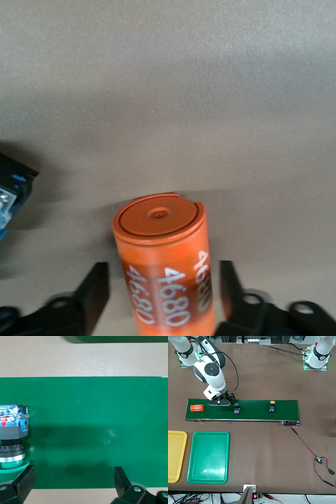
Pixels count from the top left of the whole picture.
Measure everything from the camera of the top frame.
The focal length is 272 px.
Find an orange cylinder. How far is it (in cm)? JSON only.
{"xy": [163, 266], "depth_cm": 11.7}
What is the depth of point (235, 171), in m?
0.154
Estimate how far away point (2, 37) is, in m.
0.114
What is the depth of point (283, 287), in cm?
19.1
